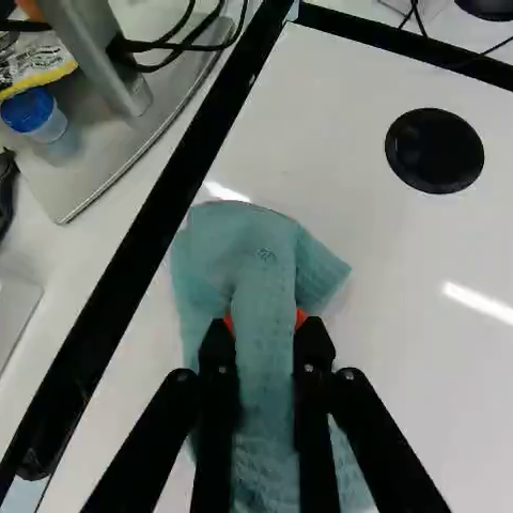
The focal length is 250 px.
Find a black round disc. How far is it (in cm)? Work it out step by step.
Pixel: (434, 151)
Edges: (385, 151), (483, 151)
Apparent size = 483 − 385 = 98 px
Real size ≈ 9.0 cm
Distance from the camera = focal length × real size ÷ apparent size = 250 × 9.0 ÷ 98 = 23.0 cm
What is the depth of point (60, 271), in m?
0.276
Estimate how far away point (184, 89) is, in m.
0.305
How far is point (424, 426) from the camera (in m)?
0.186
